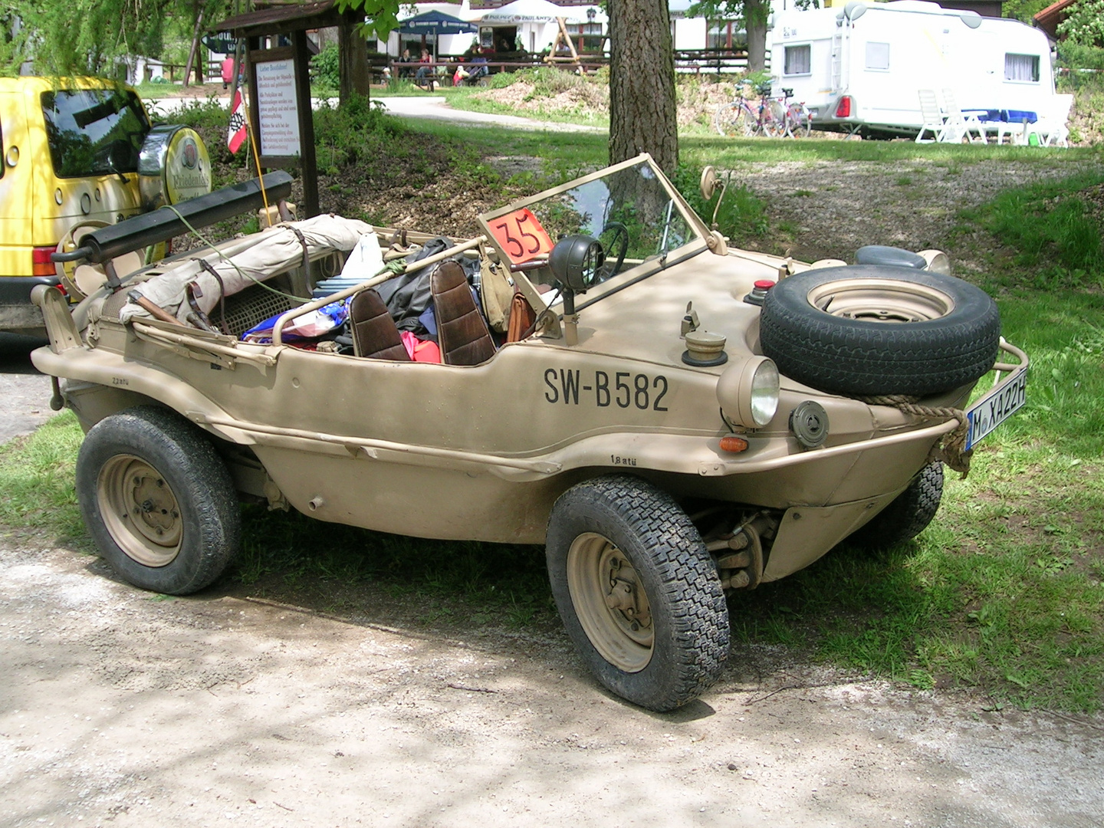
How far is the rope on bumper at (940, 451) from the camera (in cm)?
343.6
